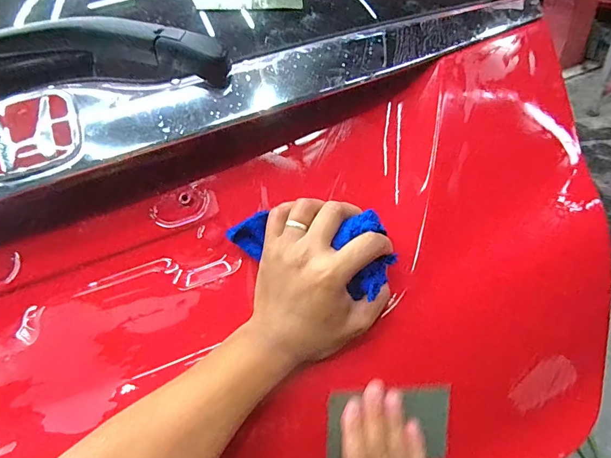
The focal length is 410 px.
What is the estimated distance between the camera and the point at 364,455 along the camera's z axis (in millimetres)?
353

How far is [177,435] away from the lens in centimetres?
28.2

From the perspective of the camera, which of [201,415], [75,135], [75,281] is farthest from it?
[75,281]

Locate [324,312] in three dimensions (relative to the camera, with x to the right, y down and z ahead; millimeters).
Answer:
(16, 67, 335)

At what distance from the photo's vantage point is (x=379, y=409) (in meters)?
0.368

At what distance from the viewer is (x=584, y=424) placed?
1.411 feet

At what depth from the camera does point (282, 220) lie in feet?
1.212

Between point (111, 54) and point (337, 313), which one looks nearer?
point (337, 313)

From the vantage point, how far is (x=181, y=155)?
0.425 m

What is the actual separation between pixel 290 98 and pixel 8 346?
35.9cm

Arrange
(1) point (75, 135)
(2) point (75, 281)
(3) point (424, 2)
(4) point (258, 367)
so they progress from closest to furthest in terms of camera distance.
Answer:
(4) point (258, 367)
(1) point (75, 135)
(2) point (75, 281)
(3) point (424, 2)

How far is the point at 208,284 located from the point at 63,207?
0.530 ft

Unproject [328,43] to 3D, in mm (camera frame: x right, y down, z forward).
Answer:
(24, -194, 426)

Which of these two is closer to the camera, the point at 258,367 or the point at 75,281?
the point at 258,367

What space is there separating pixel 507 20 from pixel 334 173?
0.956ft

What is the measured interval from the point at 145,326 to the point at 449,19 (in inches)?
18.62

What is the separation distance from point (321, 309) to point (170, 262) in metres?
0.177

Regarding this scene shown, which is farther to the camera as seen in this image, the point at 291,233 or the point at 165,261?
the point at 165,261

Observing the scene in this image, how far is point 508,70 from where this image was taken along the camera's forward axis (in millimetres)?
473

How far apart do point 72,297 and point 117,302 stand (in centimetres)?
4.5

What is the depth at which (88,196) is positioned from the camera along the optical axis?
1.358 feet

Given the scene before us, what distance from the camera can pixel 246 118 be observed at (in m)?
0.396

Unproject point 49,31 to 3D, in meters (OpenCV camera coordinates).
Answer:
(-0.238, -0.185, 0.380)
